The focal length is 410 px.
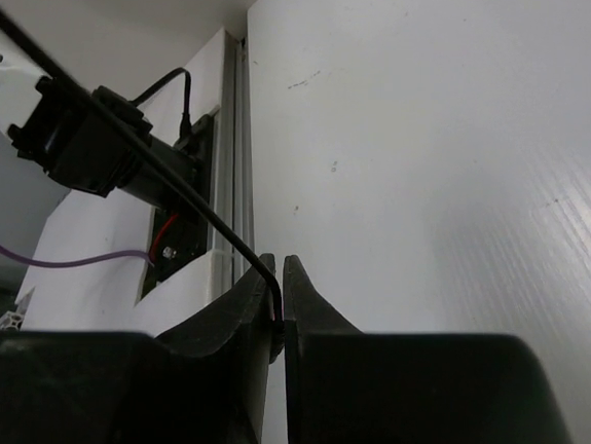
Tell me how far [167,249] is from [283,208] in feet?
0.477

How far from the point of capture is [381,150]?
0.257 m

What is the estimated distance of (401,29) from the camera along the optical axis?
29.8 centimetres

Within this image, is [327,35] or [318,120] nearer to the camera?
[318,120]

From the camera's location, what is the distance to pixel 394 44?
29.6 cm

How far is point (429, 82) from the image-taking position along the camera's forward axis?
254 mm

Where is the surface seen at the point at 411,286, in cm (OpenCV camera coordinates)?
(5.8, 3.2, 20.2)

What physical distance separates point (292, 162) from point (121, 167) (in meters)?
0.152

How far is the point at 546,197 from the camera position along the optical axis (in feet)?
0.571

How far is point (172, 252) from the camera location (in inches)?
14.97

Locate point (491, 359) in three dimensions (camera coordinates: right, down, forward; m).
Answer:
(0.016, 0.011, 0.033)

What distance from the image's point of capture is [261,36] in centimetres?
48.6

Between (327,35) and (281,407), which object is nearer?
(281,407)

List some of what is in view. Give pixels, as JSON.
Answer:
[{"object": "cable", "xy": [170, 171]}]

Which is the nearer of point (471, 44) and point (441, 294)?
point (441, 294)

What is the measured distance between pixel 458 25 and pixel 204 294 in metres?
0.263

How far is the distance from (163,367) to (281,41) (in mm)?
456

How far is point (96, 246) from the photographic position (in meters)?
0.567
